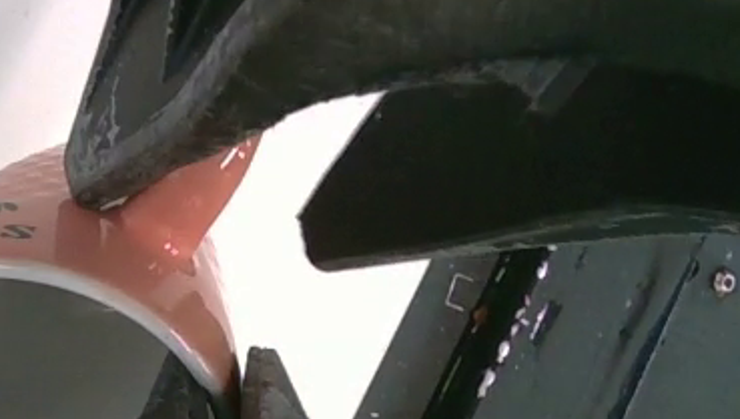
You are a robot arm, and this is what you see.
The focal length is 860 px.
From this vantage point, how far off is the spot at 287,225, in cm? 29.8 centimetres
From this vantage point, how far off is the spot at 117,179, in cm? 11.6 centimetres
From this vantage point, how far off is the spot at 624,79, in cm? 11.5 centimetres
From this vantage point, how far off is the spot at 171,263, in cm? 12.7 centimetres
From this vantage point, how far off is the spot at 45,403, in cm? 15.6 centimetres
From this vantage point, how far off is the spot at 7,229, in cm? 11.5 centimetres
